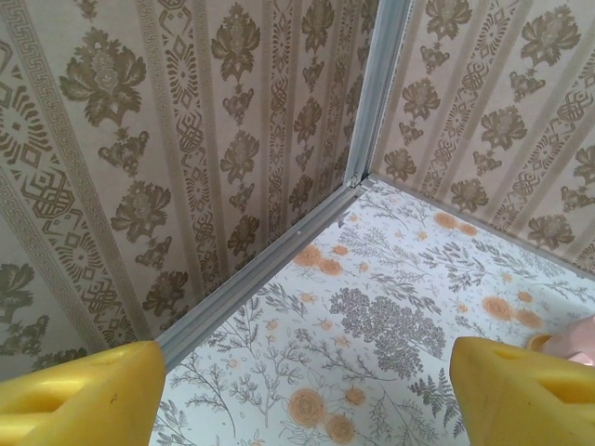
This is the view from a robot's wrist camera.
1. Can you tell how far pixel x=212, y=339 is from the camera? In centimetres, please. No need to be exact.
44 cm
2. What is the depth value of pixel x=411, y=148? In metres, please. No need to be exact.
0.69 m
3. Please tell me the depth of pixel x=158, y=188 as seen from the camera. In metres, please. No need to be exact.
0.37 m
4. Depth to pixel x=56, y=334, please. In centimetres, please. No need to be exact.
35 cm
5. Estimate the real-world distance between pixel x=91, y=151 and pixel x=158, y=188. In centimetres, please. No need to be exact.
8 cm
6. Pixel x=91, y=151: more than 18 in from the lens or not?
nope
